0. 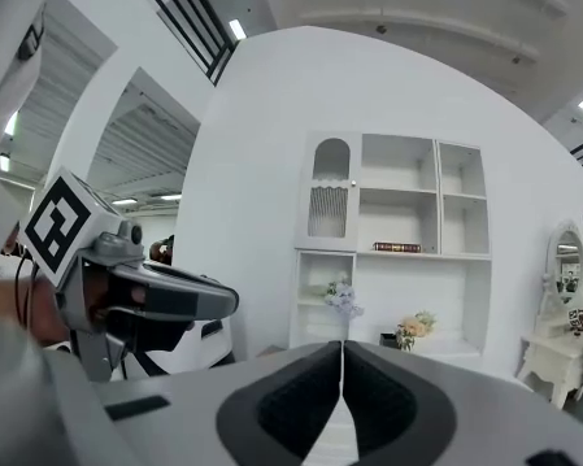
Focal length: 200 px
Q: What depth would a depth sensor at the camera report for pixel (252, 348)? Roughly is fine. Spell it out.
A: one hundred twenty centimetres
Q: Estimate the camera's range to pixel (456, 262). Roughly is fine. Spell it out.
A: eighty-eight centimetres
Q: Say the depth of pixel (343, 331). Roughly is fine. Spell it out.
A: one hundred three centimetres
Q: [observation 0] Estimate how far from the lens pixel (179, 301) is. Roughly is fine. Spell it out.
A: fifteen centimetres
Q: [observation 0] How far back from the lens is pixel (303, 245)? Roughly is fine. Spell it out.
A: ninety-three centimetres
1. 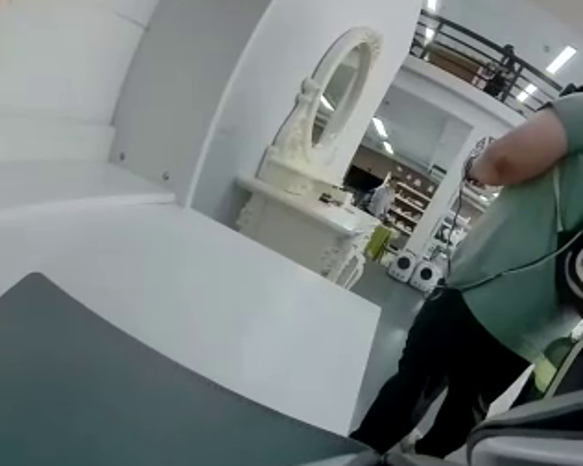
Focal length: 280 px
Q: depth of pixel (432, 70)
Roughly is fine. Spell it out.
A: three hundred forty-two centimetres
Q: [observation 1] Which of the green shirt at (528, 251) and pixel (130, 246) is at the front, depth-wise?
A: pixel (130, 246)
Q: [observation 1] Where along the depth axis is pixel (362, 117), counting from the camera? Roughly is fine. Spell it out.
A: one hundred eighty-six centimetres
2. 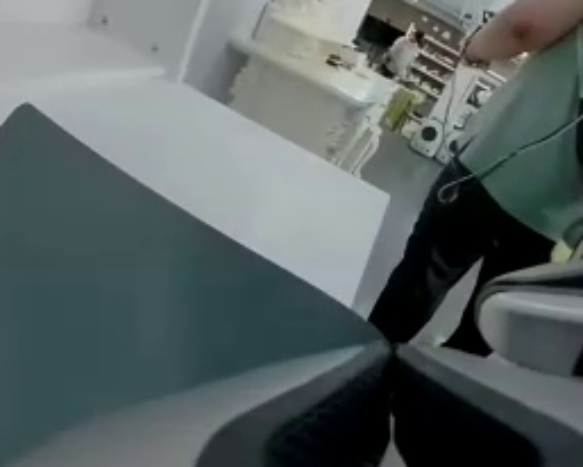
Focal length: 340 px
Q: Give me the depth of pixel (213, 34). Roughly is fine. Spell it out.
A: eighty-nine centimetres
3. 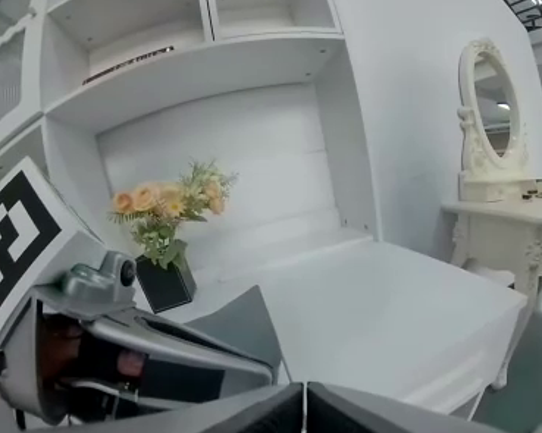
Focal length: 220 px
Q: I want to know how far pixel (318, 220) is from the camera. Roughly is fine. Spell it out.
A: seventy-four centimetres
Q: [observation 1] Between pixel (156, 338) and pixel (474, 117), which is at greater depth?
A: pixel (474, 117)
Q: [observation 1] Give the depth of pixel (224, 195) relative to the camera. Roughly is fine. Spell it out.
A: one hundred four centimetres
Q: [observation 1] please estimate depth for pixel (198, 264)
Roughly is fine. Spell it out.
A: thirty-three centimetres
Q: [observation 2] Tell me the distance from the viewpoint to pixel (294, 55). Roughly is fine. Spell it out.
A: one hundred four centimetres
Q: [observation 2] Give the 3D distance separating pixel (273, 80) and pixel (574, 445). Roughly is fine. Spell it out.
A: one hundred eight centimetres
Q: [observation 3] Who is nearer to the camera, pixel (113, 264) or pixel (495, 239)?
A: pixel (113, 264)
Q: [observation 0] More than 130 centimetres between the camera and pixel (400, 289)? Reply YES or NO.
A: NO
